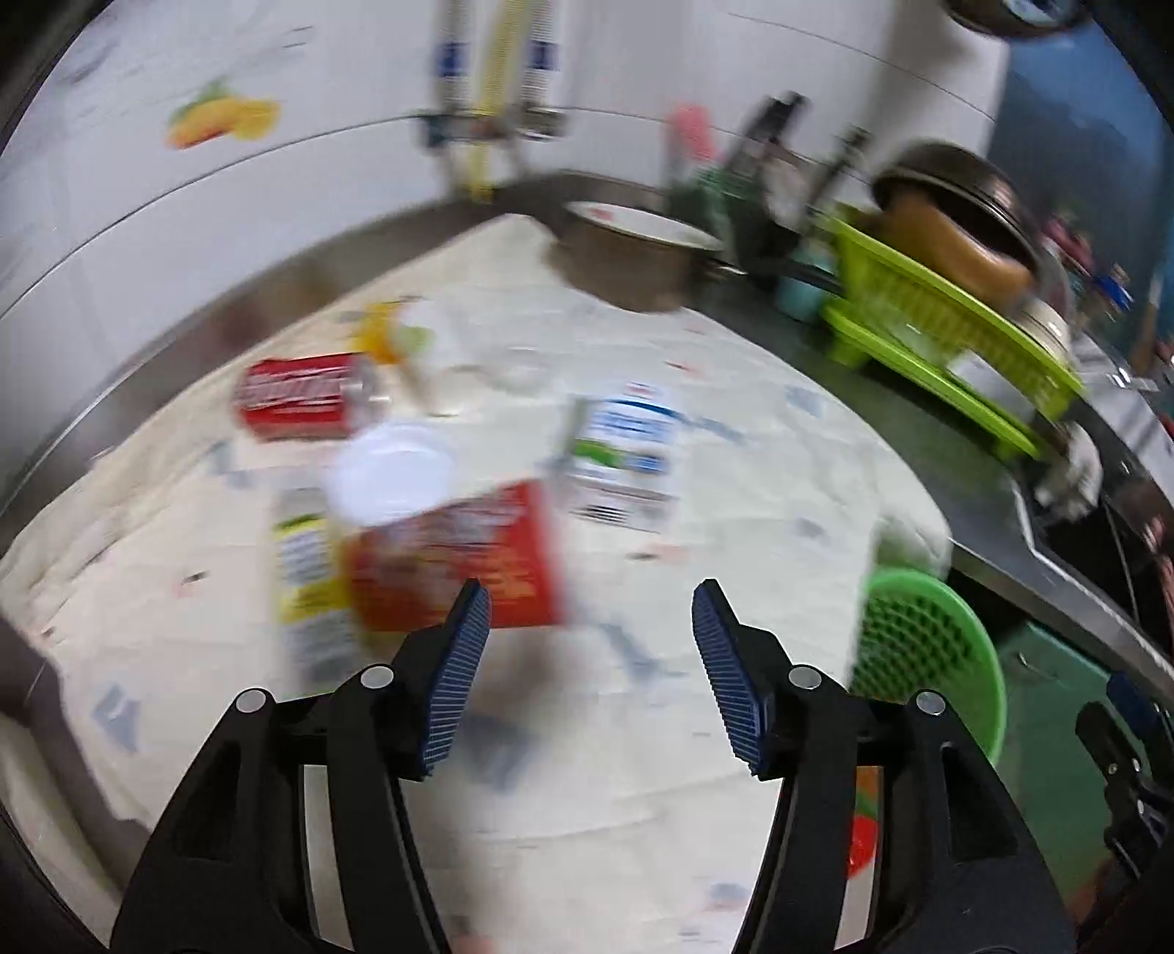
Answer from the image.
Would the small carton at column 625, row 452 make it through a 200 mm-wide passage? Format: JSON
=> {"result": true}
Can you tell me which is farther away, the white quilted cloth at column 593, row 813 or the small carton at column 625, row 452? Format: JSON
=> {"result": "small carton"}
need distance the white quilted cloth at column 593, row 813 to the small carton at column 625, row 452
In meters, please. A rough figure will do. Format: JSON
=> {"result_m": 0.21}
